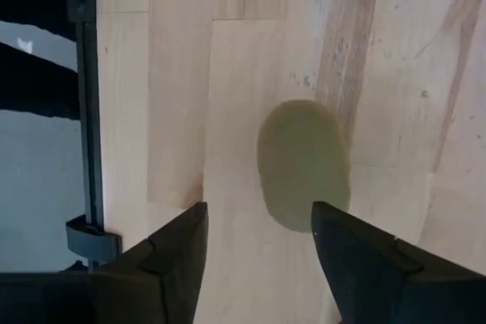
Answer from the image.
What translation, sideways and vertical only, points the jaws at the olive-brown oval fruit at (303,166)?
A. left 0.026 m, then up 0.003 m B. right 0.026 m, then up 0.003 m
B
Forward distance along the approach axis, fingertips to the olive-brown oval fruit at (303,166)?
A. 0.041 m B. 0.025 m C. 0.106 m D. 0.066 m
A
